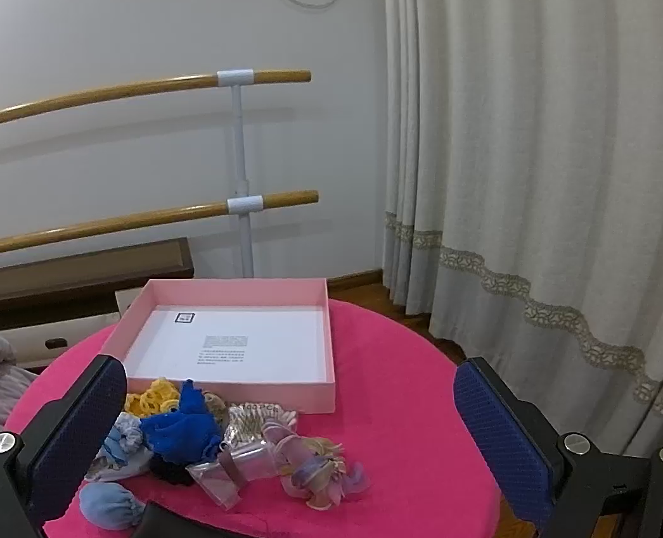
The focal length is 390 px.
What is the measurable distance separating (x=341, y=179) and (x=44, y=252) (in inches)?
57.46

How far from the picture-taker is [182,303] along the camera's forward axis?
610 mm

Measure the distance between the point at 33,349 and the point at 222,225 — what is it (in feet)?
3.27

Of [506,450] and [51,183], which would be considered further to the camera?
[51,183]

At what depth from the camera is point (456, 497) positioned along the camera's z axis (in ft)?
1.01

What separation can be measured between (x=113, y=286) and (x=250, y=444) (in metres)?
1.27

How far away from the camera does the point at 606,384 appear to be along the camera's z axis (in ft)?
2.95

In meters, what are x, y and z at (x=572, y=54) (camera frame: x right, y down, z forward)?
(0.673, -0.561, 0.798)

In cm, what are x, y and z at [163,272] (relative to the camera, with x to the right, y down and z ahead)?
(-63.3, 1.7, 139.6)

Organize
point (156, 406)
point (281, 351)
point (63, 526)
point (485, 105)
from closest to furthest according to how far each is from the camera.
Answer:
1. point (63, 526)
2. point (156, 406)
3. point (281, 351)
4. point (485, 105)

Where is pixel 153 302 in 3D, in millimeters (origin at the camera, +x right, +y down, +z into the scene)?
(-290, 58, 594)

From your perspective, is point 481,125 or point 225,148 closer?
point 481,125

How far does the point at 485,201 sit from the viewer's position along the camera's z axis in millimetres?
1315

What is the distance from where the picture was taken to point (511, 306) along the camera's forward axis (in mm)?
1292

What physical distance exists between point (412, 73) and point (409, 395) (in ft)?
4.36

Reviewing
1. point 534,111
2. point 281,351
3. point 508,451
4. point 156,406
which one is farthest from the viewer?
point 534,111

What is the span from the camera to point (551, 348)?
3.664 ft

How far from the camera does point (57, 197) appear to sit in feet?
4.54

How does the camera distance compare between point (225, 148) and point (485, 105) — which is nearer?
point (485, 105)

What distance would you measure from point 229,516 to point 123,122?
1.60m

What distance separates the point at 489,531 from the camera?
0.27 m

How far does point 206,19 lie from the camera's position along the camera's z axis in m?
1.40

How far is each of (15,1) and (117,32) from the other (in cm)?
59.7
